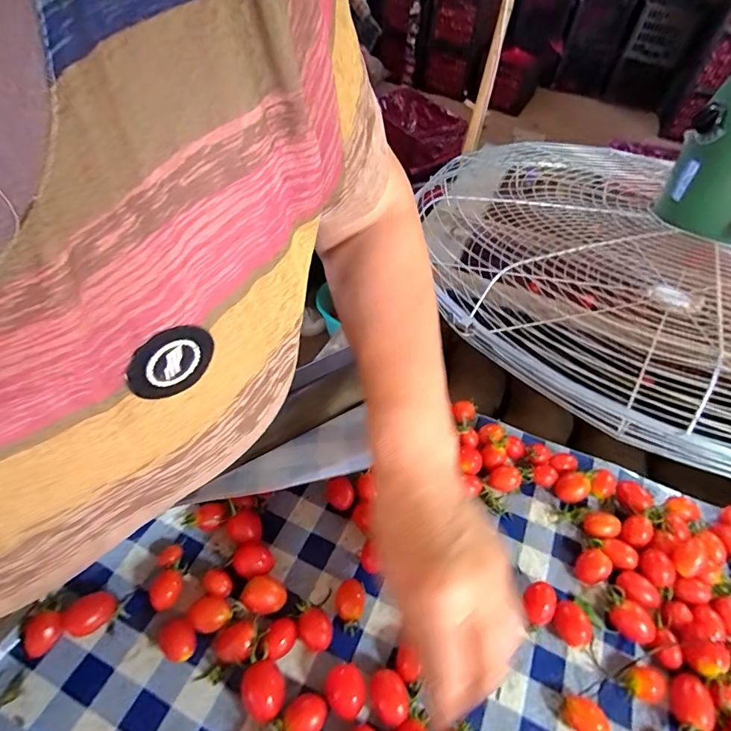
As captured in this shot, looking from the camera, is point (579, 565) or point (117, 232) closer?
point (117, 232)

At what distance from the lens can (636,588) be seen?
369 millimetres

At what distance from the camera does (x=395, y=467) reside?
27.9cm

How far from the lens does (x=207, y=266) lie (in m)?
0.19

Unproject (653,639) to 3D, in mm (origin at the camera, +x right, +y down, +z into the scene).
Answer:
(220, 210, 343)

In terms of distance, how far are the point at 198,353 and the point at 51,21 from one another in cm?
11.7

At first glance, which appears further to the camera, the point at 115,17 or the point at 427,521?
the point at 427,521

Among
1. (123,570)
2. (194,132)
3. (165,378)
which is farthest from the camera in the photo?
(123,570)

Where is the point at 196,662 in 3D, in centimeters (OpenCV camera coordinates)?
(-12.2, 21.5, 32.5)

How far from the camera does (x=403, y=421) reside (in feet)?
0.94

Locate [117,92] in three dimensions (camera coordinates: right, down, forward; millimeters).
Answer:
(-82, -91, 149)

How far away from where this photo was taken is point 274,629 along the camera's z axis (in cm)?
32.6

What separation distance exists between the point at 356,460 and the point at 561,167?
0.82 metres

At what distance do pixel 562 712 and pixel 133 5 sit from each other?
1.488 feet

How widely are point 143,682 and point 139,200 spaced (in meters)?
0.33

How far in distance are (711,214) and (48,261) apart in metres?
0.64

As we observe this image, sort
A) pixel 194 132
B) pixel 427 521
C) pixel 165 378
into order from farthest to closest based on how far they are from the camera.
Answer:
pixel 427 521 > pixel 165 378 > pixel 194 132

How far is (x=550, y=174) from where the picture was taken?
0.92 metres

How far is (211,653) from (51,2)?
0.37 m

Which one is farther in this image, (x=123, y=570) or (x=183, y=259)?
(x=123, y=570)

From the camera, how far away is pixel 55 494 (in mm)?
186

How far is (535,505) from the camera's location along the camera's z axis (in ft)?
1.40

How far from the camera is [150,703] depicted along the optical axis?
1.003 ft
